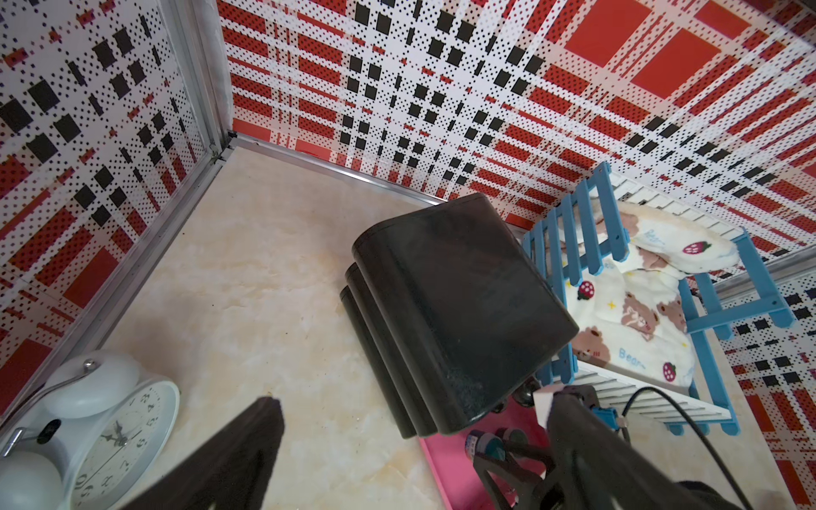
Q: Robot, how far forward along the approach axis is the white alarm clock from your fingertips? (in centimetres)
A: 6.7 cm.
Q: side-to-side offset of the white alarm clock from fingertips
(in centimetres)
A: 23.4 cm to the left.
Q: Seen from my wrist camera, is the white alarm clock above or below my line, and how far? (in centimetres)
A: 11.6 cm down.
